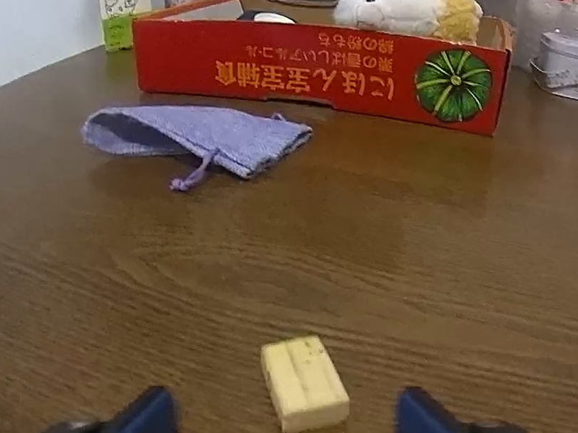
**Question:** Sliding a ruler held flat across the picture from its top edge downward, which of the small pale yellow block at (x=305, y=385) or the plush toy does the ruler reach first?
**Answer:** the plush toy

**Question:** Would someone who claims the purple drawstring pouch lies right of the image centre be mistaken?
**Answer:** yes

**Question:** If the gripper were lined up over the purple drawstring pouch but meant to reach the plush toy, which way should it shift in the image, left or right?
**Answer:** right

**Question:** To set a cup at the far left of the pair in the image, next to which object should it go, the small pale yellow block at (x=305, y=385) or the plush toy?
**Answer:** the small pale yellow block

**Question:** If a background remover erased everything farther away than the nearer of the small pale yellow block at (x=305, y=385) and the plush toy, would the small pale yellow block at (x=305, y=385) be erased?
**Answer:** no

